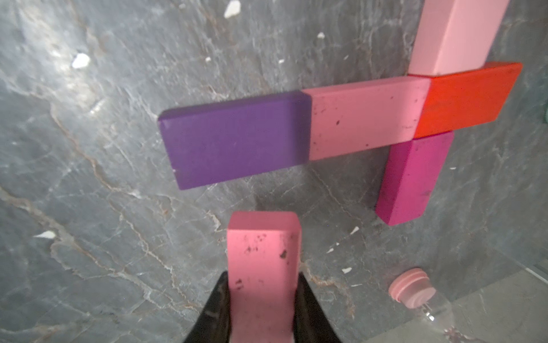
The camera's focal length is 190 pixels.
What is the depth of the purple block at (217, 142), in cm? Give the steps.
True size ≈ 5.9 cm
Opposite edges: (166, 150), (310, 130)
Size in pixels = √((310 − 166)² + (150 − 130)²) = 145 px
Depth = focal length × true size ÷ size in pixels = 190 × 5.9 ÷ 145 = 7.7 cm
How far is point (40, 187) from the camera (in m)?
0.082
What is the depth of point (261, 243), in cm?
7.1
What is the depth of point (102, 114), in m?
0.076
